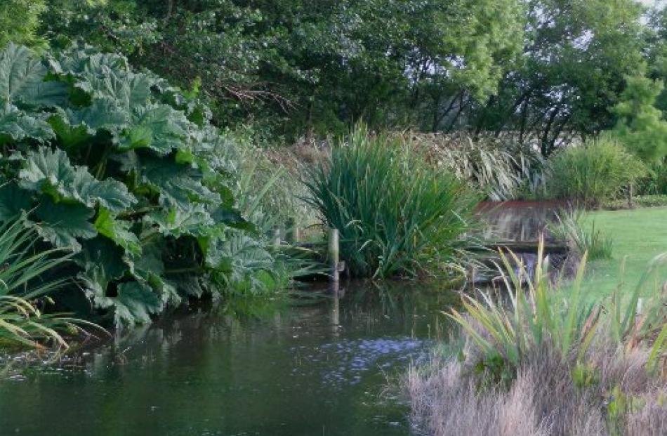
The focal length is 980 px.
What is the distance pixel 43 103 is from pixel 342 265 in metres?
4.50

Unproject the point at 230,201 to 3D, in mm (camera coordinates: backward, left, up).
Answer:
(-9844, 1029, 161)

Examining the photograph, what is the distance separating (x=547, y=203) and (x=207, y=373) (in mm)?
17798

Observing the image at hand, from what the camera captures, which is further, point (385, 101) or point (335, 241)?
point (385, 101)

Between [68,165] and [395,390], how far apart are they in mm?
3426

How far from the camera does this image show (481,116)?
108ft

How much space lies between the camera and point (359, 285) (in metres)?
11.7

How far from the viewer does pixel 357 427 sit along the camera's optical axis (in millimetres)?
5848

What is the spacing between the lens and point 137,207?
9.09 metres

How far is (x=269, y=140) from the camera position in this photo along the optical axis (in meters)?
22.7

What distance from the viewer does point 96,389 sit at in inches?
264

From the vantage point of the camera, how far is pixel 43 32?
17.2 m

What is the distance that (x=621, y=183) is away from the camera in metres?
23.5

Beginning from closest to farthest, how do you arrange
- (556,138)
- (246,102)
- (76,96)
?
(76,96)
(246,102)
(556,138)

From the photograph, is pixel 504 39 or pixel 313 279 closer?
pixel 313 279

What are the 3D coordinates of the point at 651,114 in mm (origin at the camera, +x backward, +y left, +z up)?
(-27828, -8981, 2918)

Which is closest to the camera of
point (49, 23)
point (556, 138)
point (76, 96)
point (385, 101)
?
point (76, 96)

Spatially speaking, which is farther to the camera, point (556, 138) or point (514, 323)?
point (556, 138)

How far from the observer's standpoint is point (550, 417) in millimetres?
5461

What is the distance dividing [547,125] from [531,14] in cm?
383

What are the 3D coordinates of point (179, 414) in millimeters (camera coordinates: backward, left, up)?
(-6086, 953, -1215)

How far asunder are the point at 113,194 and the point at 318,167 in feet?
16.6

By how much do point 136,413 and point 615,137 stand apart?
76.5 ft
